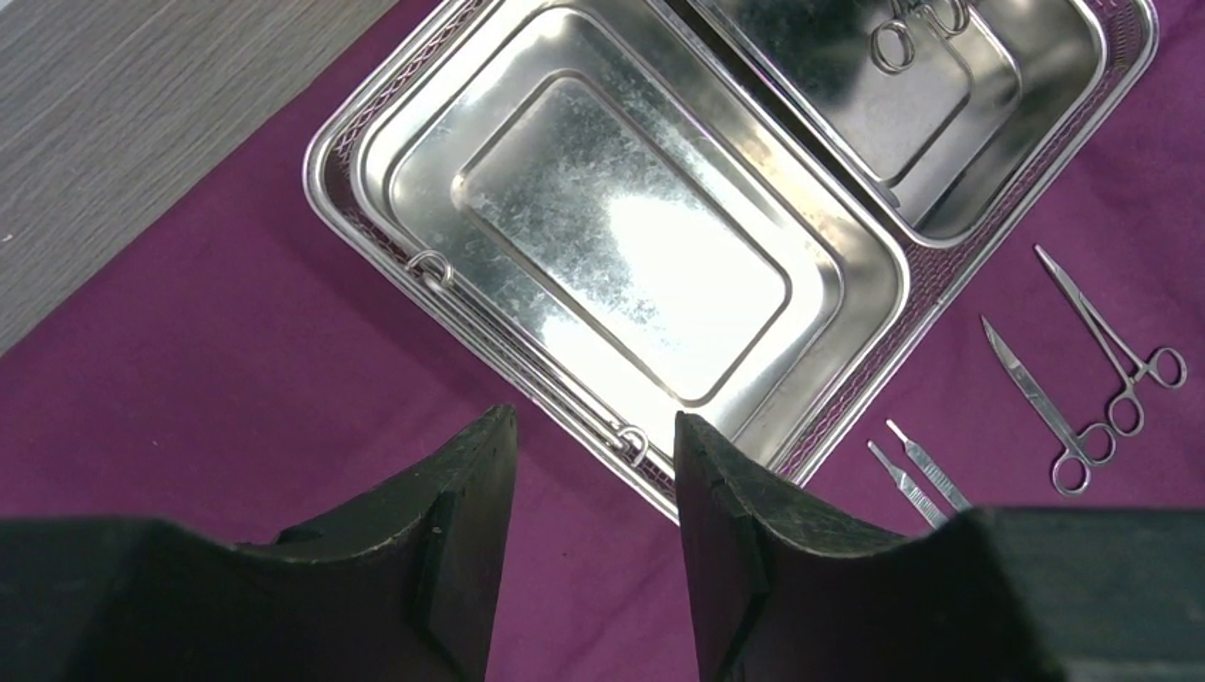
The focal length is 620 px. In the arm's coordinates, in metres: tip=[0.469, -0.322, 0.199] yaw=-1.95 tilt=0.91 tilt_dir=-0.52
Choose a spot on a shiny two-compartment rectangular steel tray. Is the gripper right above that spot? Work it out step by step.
Shiny two-compartment rectangular steel tray: pixel (688, 209)
Where the gripper would land: (550, 394)
Error right in the picture ≈ 0.078 m
Error up in the picture ≈ 0.093 m
Picture right, in the arm's axes = (cos(yaw), sin(yaw)) = (cos(-1.95), sin(-1.95)) = (-0.370, -0.929)
Picture up, in the arm's axes = (-sin(yaw), cos(yaw)) = (0.929, -0.370)
Move = error right · picture right + error up · picture up = 0.078 · (-0.370, -0.929) + 0.093 · (0.929, -0.370) = (0.058, -0.107) m
Target = tip + move = (0.469, -0.322) + (0.058, -0.107) = (0.527, -0.429) m
Distance to move = √(0.058² + (-0.107)²) = 0.122 m
Lined up (within 0.02 m)? 0.122 ≥ 0.02, so no
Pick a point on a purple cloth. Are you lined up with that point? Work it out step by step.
Purple cloth: pixel (236, 382)
Where the gripper would land: (550, 394)
Error right in the picture ≈ -0.144 m
Error up in the picture ≈ 0.003 m
Picture right, in the arm's axes = (cos(yaw), sin(yaw)) = (cos(-1.95), sin(-1.95)) = (-0.370, -0.929)
Picture up, in the arm's axes = (-sin(yaw), cos(yaw)) = (0.929, -0.370)
Move = error right · picture right + error up · picture up = -0.144 · (-0.370, -0.929) + 0.003 · (0.929, -0.370) = (0.056, 0.133) m
Target = tip + move = (0.469, -0.322) + (0.056, 0.133) = (0.525, -0.189) m
Distance to move = √(0.056² + 0.133²) = 0.144 m
Lined up (within 0.02 m)? 0.144 ≥ 0.02, so no
